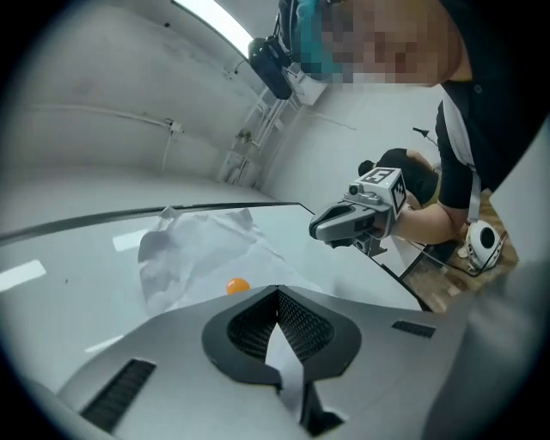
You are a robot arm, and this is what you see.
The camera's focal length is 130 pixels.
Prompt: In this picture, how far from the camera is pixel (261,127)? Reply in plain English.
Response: Around 6.3 feet.

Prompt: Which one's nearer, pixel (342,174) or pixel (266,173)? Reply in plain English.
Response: Pixel (342,174) is nearer.

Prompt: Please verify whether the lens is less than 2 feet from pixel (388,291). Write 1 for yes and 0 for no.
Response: 1

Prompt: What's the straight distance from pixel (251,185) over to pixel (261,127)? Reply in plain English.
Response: Roughly 3.6 feet.

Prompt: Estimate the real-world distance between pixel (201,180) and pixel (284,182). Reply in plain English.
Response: approx 4.5 feet

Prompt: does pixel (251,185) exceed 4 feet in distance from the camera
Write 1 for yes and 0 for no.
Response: 1

